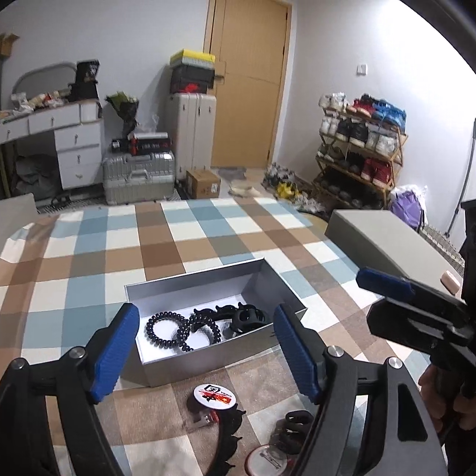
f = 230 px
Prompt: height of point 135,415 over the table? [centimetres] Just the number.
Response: 0.0

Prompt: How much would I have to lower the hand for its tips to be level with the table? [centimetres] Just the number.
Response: 13.6

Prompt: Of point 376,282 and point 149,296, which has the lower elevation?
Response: point 149,296

